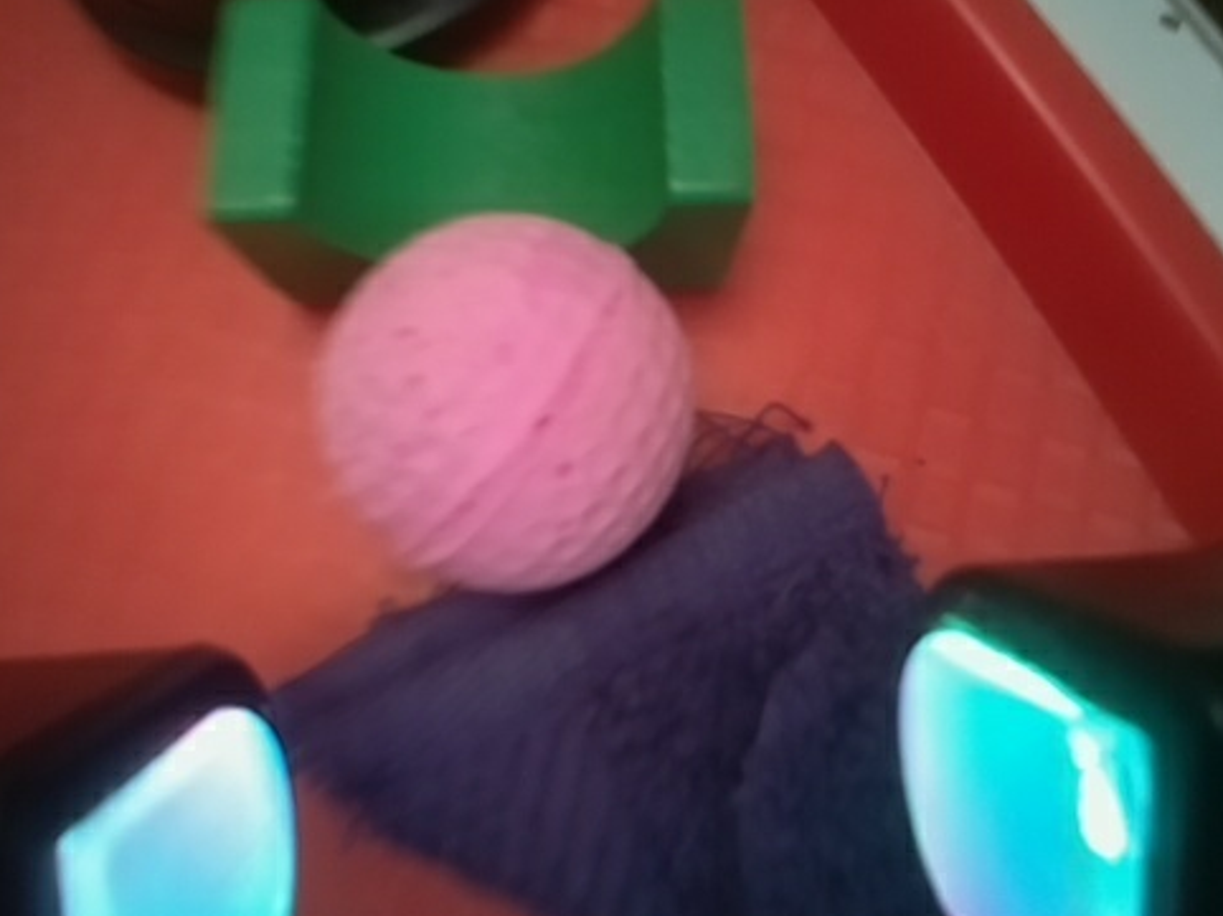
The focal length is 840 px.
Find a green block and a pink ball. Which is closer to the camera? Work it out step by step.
Green block: at (498, 130), depth ≈ 11.3 cm
Pink ball: at (503, 402), depth ≈ 8.3 cm
Compare the depths: 8.3 < 11.3
Closer to the camera: pink ball
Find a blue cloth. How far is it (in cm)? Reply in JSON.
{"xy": [645, 742], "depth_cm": 9.0}
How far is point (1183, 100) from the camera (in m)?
0.127
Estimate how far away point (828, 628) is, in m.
0.090
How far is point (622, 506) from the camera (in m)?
0.087
